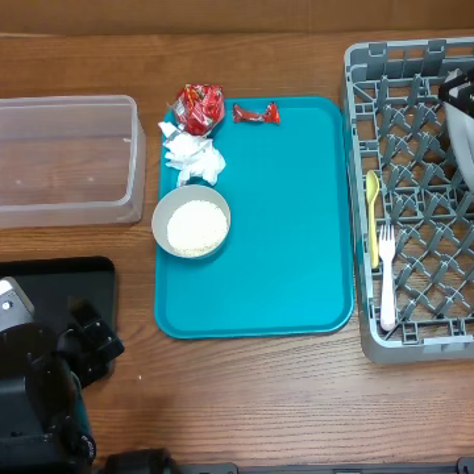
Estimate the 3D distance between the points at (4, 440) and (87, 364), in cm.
14.2
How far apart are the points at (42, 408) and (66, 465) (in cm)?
4.8
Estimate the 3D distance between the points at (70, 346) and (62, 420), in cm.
10.9
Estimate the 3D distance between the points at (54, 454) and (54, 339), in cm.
8.4
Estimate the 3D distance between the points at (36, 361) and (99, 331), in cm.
15.5
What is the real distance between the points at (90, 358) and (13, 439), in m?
0.14
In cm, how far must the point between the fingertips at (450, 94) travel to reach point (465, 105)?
5.8
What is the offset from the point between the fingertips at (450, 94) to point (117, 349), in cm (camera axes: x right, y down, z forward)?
-36.9, 29.5, -16.5
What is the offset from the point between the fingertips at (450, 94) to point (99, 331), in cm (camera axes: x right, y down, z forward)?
-38.1, 27.3, -18.4
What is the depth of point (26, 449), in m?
0.44
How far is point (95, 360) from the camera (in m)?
0.57
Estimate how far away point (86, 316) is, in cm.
57.7
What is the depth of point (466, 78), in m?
0.71
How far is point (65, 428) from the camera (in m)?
0.46
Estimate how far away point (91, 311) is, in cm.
57.8
